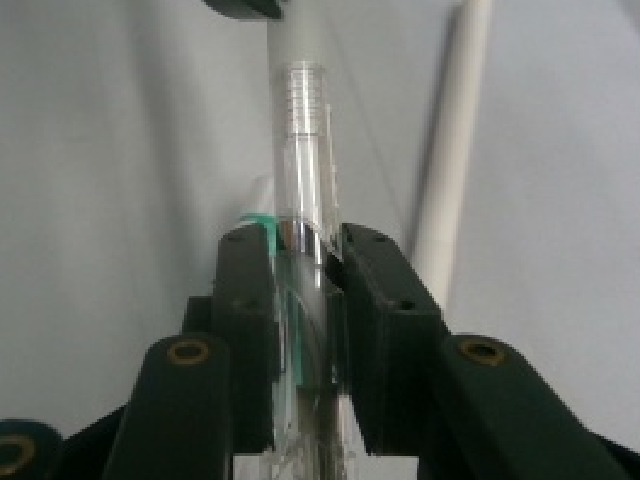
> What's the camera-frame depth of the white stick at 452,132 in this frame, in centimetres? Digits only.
19.4
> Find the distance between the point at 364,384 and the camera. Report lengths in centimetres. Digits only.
8.3
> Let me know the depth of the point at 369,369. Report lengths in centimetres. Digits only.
8.1
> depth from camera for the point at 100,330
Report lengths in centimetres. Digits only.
14.8
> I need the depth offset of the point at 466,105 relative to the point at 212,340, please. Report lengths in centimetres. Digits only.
12.8
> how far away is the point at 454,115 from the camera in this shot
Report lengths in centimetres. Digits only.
19.7
